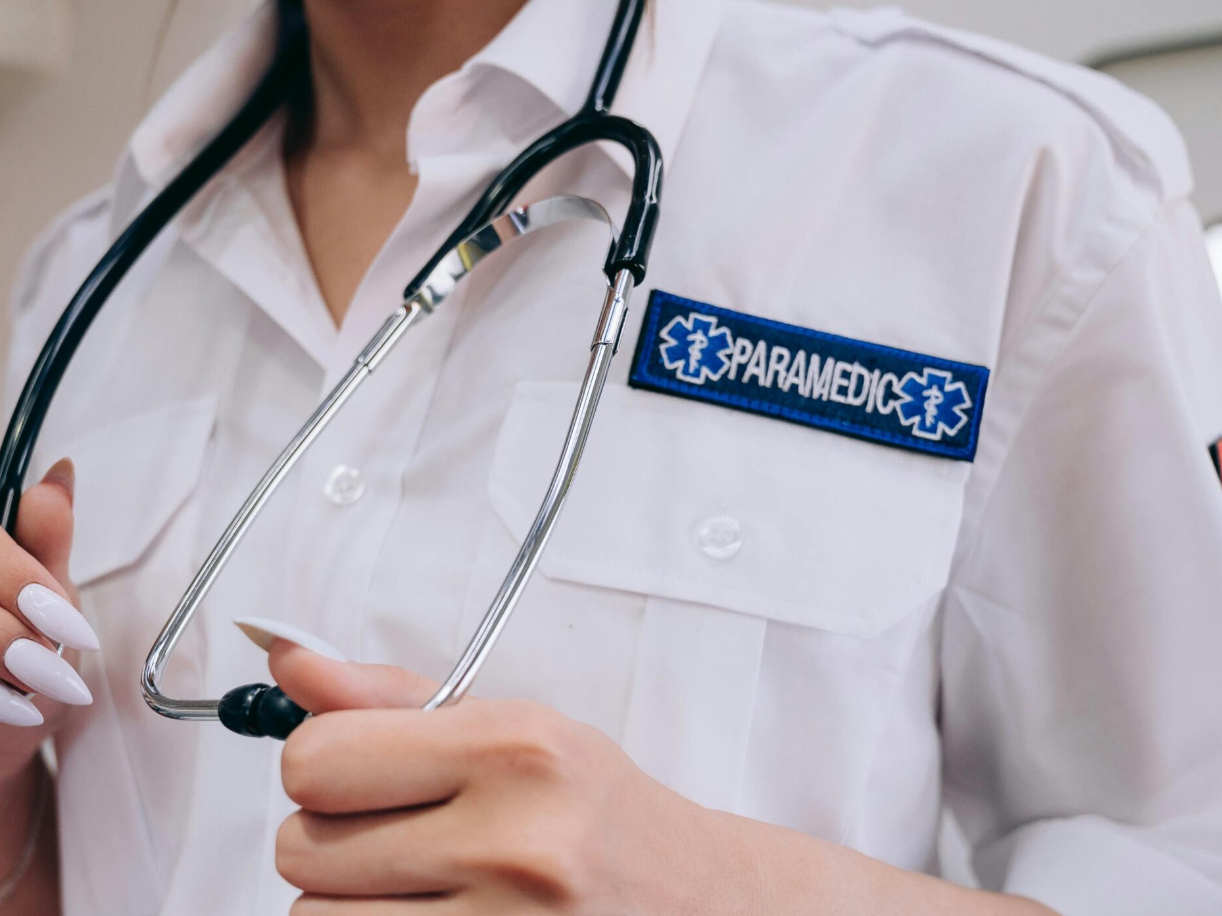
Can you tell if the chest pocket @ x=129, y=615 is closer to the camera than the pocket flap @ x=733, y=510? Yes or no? No
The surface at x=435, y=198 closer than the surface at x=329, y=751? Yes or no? No
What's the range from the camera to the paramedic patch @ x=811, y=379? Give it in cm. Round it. 30 cm
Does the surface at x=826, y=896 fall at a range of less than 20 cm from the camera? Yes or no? No
